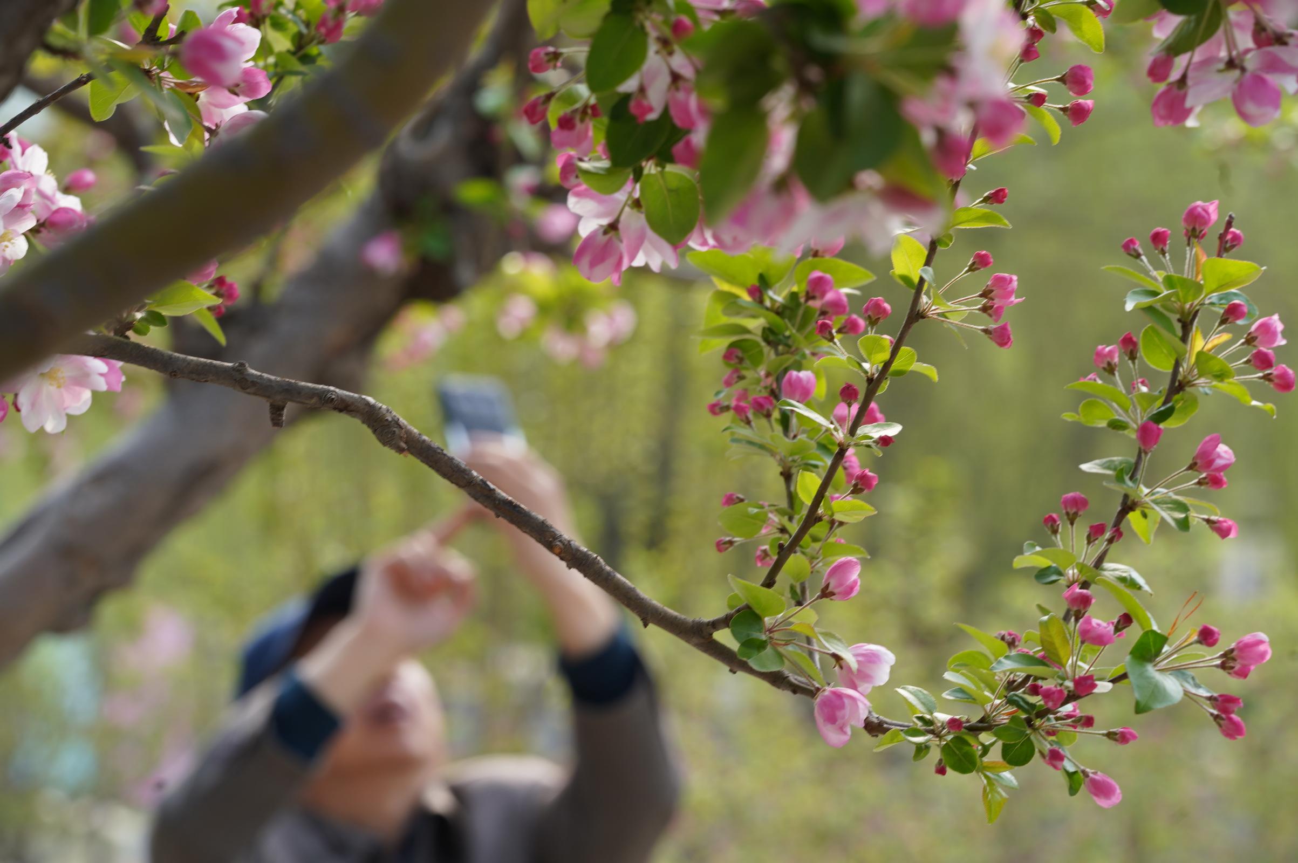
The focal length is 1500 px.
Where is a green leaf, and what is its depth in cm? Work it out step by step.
Location: (731, 160)
Edges: (710, 224), (748, 108)
Size in the image = sqrt((748 - 710)^2 + (224 - 108)^2) = 122 px
True size: about 5.7 cm
Distance = focal length * true size / size in the image = 1500 * 5.7 / 122 = 70.1 cm
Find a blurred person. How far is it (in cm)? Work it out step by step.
Location: (386, 723)
Edges: (164, 797), (643, 669)
Size in the image = sqrt((643 - 164)^2 + (797 - 669)^2) = 496 px
True size: about 54.3 cm
Distance = focal length * true size / size in the image = 1500 * 54.3 / 496 = 164.2 cm
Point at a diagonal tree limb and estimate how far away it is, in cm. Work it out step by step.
Location: (438, 465)
Edges: (94, 335), (807, 685)
Size in the image = sqrt((807 - 94)^2 + (685 - 335)^2) = 794 px
True size: about 41.8 cm
Distance = focal length * true size / size in the image = 1500 * 41.8 / 794 = 79.0 cm
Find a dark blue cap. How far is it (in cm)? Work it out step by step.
Location: (291, 628)
Edges: (235, 692), (356, 569)
Size in the image = sqrt((356 - 235)^2 + (692 - 569)^2) = 173 px
True size: about 20.8 cm
Distance = focal length * true size / size in the image = 1500 * 20.8 / 173 = 180.3 cm
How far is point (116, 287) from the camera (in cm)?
68.5
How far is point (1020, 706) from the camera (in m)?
0.81
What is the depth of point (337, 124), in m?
0.69
